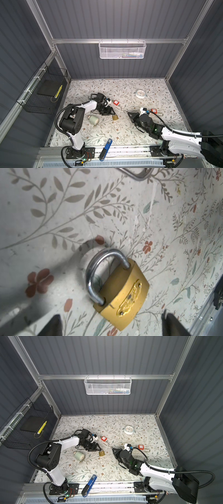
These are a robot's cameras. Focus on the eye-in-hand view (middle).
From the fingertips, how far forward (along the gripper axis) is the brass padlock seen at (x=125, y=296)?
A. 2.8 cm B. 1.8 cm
A
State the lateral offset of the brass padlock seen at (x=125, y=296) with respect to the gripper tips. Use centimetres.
Right 1.1 cm.
